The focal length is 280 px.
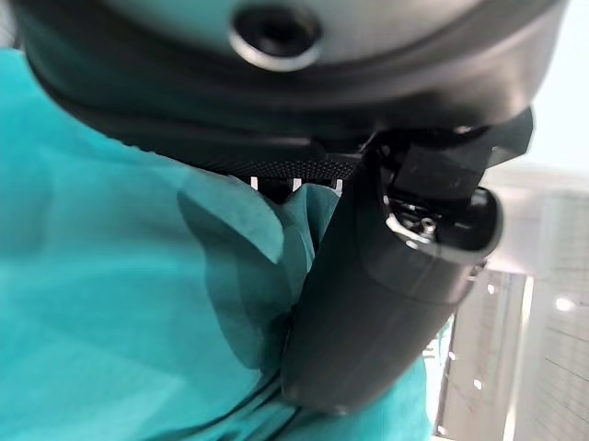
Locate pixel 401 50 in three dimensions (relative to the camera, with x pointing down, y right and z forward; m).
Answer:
(-0.030, 0.016, 0.047)

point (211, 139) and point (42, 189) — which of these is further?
point (42, 189)

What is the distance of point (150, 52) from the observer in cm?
4.8

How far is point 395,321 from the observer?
0.090m

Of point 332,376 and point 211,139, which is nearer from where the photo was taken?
point 211,139

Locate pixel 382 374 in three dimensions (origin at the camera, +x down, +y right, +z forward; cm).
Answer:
(5.2, 2.7, 10.2)

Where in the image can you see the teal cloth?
(119, 302)

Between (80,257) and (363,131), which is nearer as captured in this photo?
(363,131)

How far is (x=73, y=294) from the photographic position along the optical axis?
8.6cm

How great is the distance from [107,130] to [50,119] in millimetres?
73

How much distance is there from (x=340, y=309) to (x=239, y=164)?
0.061 m

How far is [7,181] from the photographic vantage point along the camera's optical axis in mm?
91

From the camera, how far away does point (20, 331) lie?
0.248ft

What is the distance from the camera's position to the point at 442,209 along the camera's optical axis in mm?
74

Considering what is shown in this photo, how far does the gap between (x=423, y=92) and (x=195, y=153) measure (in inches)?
2.40

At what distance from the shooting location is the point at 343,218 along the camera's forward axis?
0.266 ft

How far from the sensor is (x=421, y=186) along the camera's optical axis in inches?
2.74

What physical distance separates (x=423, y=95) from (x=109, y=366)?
5.29 inches
